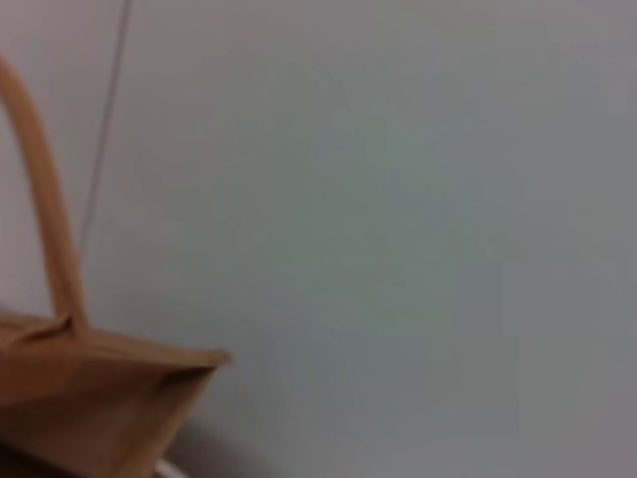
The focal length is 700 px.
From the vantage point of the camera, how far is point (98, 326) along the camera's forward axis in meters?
0.531

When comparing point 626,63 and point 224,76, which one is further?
point 224,76

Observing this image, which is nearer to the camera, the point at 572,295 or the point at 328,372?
the point at 572,295

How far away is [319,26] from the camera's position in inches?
15.30

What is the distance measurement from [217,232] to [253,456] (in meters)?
0.147

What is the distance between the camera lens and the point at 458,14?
1.126 feet

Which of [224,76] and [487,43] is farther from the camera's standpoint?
[224,76]

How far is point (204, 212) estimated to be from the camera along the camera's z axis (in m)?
0.454

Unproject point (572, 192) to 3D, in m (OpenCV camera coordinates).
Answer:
(0.116, -0.021, 0.322)

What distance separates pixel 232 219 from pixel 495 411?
0.194 m

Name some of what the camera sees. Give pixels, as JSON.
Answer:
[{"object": "handbag", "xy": [61, 405]}, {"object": "raised handle", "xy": [38, 186]}]

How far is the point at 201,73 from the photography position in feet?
1.458

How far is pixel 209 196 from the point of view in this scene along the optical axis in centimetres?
44.9

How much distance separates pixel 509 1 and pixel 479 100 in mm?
46

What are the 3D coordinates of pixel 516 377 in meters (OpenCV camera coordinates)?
(0.096, 0.068, 0.343)

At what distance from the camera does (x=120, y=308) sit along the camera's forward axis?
51.2cm

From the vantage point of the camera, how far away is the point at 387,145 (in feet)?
1.218

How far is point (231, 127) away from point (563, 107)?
0.654 feet
